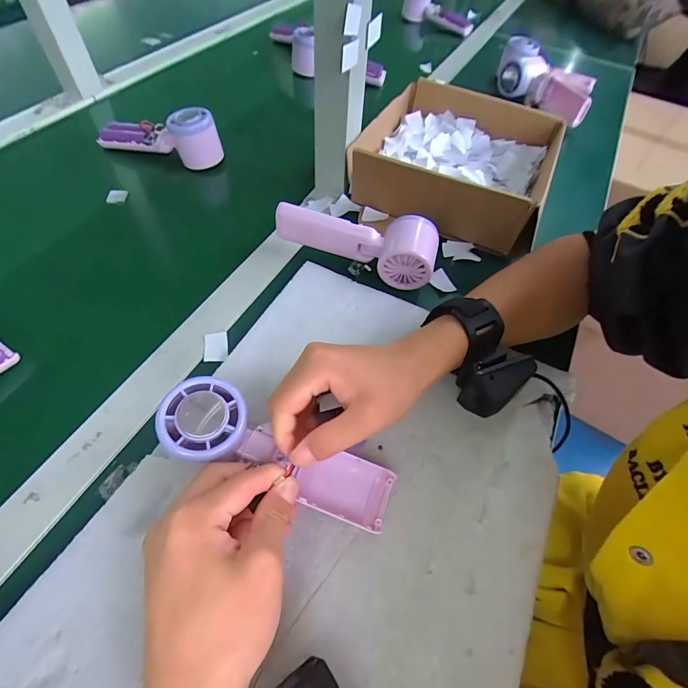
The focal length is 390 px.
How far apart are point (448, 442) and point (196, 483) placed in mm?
187

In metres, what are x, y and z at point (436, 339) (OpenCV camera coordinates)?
(0.069, -0.003, 0.289)

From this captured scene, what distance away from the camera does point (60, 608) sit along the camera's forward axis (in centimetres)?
23.2

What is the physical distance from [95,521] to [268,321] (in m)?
0.200

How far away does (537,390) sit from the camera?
34.3 cm

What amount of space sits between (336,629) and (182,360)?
23.9 cm

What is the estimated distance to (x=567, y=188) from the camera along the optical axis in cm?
98.5

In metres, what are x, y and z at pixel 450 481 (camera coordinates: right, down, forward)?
(0.080, 0.104, 0.291)

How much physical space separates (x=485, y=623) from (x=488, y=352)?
7.12 inches

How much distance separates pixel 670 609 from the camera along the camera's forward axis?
200 millimetres

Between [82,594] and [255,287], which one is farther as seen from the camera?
[255,287]

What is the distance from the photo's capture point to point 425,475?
0.963ft

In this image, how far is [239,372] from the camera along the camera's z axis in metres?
0.330

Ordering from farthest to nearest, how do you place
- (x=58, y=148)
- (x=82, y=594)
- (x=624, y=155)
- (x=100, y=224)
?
(x=624, y=155)
(x=100, y=224)
(x=58, y=148)
(x=82, y=594)

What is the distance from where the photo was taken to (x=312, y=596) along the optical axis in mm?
248

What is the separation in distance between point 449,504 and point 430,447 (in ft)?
0.140

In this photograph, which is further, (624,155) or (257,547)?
(624,155)

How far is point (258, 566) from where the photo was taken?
186 millimetres

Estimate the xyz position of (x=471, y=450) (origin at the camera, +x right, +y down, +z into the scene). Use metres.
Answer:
(0.100, 0.084, 0.303)

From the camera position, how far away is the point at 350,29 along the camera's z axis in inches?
13.05

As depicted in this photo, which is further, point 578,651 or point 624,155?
point 624,155

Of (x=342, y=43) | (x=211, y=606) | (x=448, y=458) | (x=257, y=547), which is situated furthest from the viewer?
(x=342, y=43)

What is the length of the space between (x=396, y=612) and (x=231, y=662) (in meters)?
0.118
